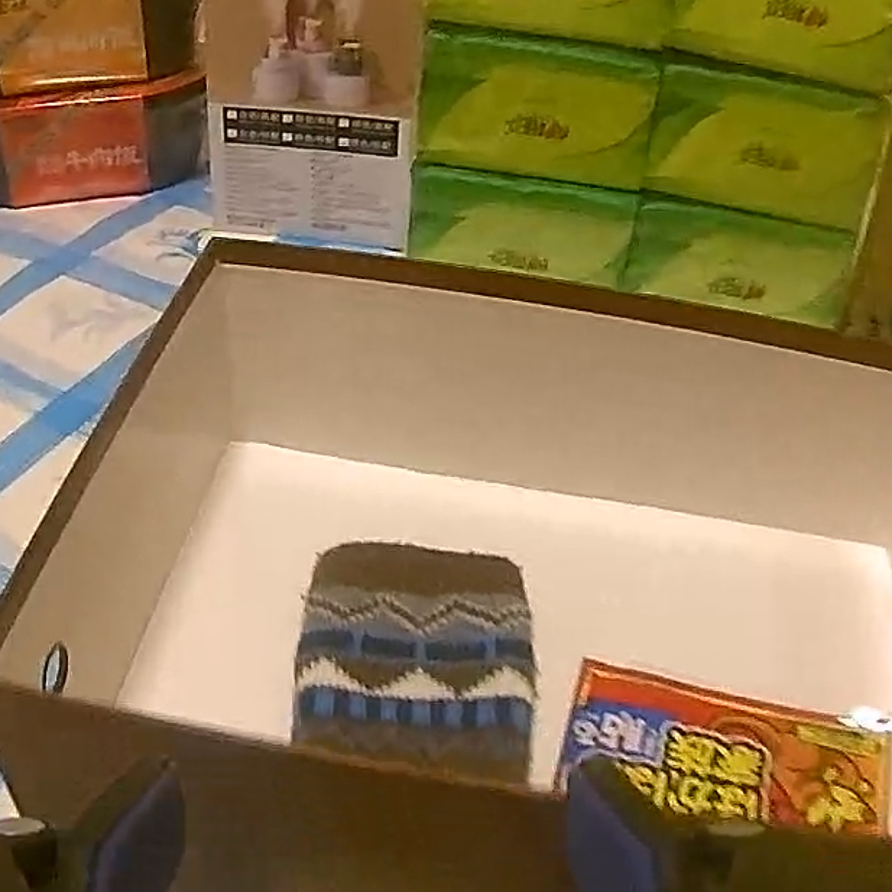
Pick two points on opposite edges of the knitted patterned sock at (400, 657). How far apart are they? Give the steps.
Real size ≈ 9.2 cm
Opposite edges: (298, 645), (535, 674)
Size in the image = √((535 − 298)² + (674 − 645)²) = 239 px
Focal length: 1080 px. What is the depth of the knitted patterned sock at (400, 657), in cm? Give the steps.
Distance = focal length × real size / size in the image = 1080 × 9.2 / 239 = 41.6 cm
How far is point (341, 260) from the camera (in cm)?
44.9
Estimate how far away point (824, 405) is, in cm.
44.3
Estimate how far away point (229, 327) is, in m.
0.481
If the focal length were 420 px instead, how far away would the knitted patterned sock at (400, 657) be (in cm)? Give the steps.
Distance = focal length × real size / size in the image = 420 × 9.2 / 239 = 16.2 cm
